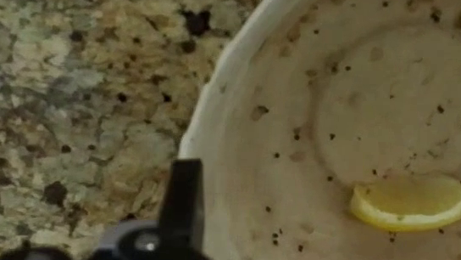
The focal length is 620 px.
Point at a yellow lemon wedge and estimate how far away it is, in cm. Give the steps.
Location: (418, 202)
Endpoints: (407, 177), (412, 230)
Span in the image = sqrt((412 - 407)^2 + (230 - 177)^2) = 53 px
Real span ≈ 2.5 cm
Depth = focal length * real span / span in the image = 620 * 2.5 / 53 = 29.2 cm
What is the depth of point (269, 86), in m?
0.257
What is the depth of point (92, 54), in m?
0.250
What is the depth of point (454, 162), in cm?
29.7
